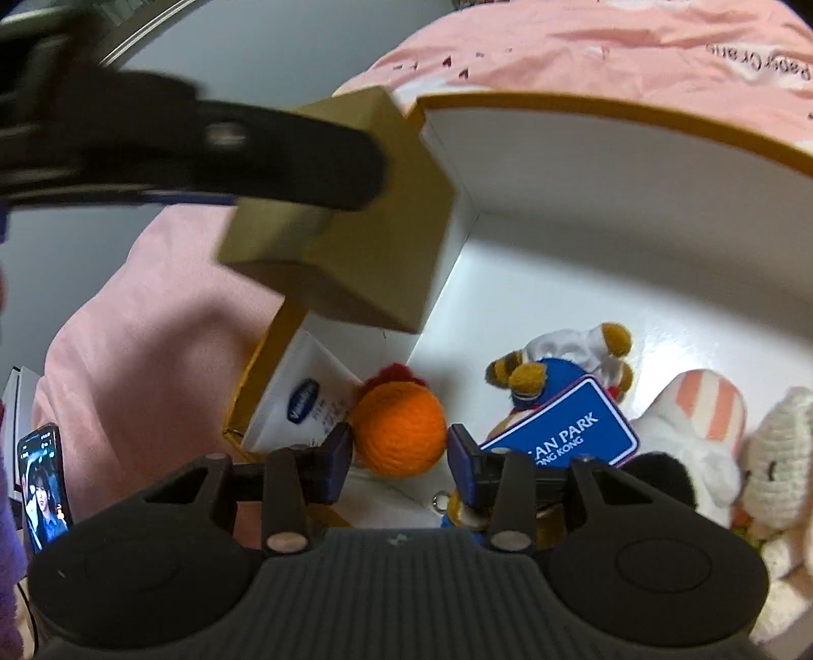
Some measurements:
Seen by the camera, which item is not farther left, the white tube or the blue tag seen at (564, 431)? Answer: the blue tag
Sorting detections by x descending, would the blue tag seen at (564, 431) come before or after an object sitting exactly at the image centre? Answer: before
